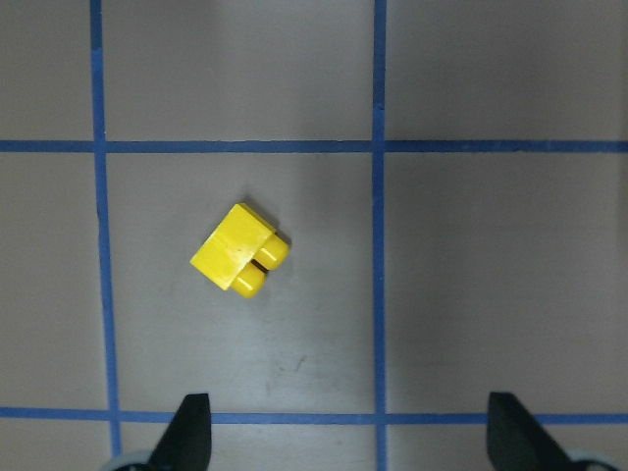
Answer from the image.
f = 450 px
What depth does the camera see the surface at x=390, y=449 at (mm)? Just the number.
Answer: 408
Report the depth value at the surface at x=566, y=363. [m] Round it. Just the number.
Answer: 0.40
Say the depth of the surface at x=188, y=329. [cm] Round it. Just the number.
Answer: 40
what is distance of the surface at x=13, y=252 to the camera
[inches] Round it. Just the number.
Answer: 16
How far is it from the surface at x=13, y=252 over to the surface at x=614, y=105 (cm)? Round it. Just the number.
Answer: 53
